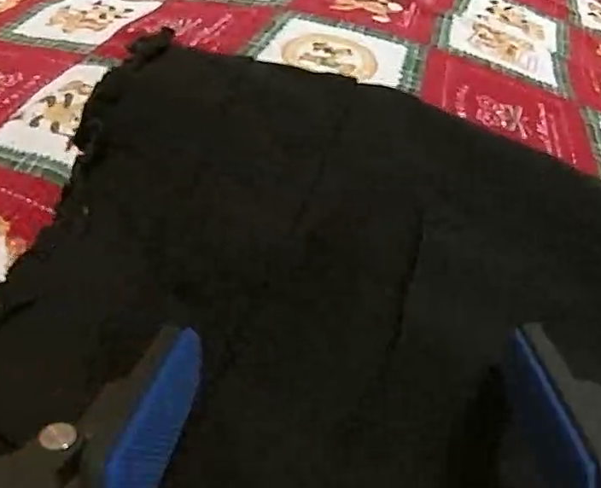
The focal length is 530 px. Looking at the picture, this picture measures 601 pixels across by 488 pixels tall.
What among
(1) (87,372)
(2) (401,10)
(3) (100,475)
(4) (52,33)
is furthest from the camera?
(2) (401,10)

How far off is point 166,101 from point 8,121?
0.12 m

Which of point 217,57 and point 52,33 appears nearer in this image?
point 217,57

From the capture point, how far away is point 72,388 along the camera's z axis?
10.1cm

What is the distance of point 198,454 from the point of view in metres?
0.10

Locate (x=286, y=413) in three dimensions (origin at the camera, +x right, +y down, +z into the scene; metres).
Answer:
(-0.004, 0.037, 0.111)

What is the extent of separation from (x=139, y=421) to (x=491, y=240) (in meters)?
0.10

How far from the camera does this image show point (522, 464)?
0.10 meters

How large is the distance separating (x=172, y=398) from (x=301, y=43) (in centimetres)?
22.7

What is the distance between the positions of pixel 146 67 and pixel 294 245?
68mm

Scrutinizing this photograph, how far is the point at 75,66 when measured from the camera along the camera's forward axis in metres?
0.24

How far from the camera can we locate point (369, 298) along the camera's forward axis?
0.403 feet

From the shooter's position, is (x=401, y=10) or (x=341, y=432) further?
(x=401, y=10)

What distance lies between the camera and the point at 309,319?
0.395 feet

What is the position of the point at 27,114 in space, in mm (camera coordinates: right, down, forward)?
(-126, -56, 211)

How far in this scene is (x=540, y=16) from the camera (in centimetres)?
36.1

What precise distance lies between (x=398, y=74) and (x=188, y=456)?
21.5cm

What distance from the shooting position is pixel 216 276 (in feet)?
0.40

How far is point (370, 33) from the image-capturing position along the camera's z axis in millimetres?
290

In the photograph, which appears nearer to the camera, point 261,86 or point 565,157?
point 261,86

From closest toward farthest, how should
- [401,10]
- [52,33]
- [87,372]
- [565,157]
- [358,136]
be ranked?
[87,372]
[358,136]
[565,157]
[52,33]
[401,10]

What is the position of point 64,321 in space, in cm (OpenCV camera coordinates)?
(-5.4, 1.8, 11.0)

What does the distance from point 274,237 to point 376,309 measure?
30 millimetres
